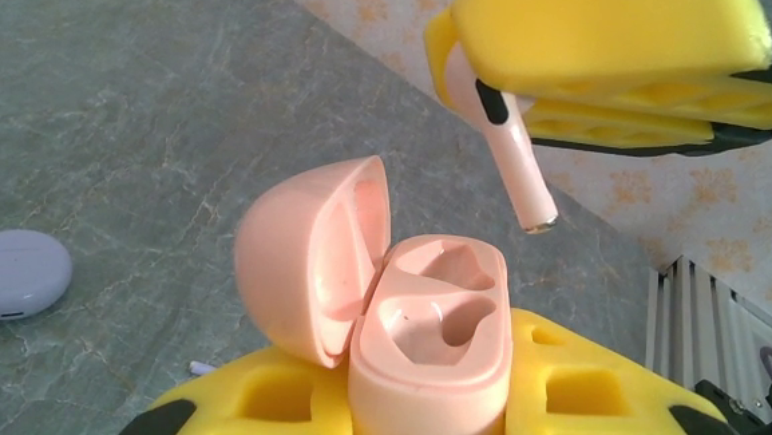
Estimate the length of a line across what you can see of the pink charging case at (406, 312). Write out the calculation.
True size ≈ 3.5 cm
Opposite edges: (249, 312), (509, 312)
Apparent size = 509 − 249 = 260 px
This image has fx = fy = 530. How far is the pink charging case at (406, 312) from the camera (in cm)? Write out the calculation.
Distance from the camera = focal length × true size ÷ apparent size = 530 × 3.5 ÷ 260 = 7.1 cm
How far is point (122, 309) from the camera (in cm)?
29.1
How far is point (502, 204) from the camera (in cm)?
56.4
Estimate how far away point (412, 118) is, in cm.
61.5
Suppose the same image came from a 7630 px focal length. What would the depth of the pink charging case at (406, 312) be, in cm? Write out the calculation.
Distance from the camera = focal length × true size ÷ apparent size = 7630 × 3.5 ÷ 260 = 102.7 cm
